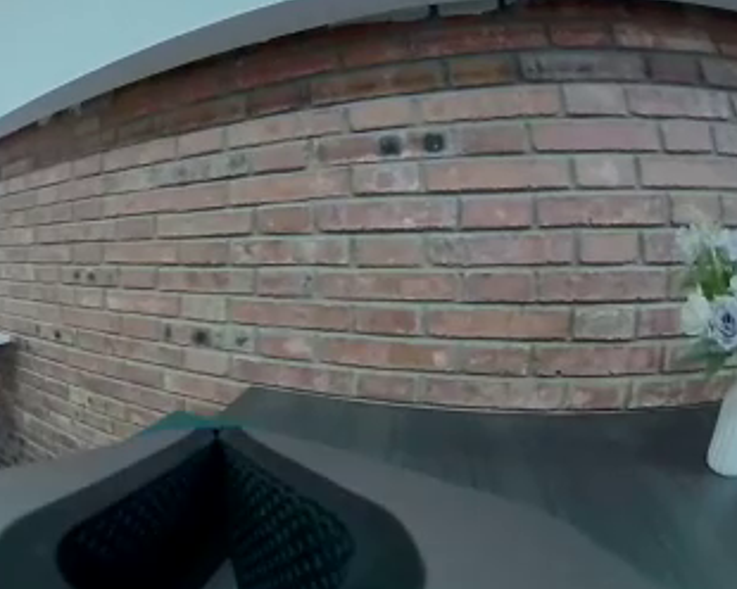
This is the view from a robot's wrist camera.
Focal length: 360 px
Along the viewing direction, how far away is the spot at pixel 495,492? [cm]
43.2
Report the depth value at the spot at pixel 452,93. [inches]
22.6
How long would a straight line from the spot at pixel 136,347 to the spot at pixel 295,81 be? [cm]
68.3
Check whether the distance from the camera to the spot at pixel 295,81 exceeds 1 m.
nope
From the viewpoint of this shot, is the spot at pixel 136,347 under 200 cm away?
yep
